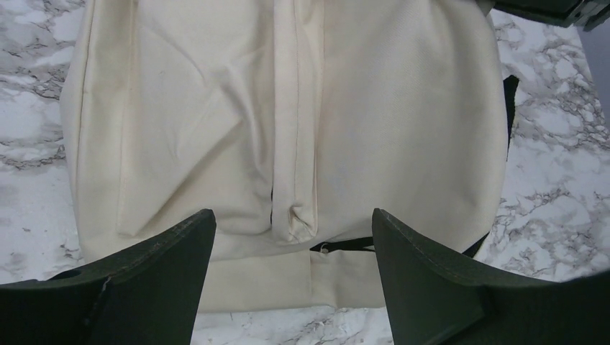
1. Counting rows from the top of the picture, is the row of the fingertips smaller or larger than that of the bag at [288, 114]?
Larger.
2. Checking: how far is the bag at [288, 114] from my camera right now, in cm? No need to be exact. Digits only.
23
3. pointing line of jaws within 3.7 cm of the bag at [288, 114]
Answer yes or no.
Yes.
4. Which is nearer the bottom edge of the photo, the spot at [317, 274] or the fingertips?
The spot at [317, 274].
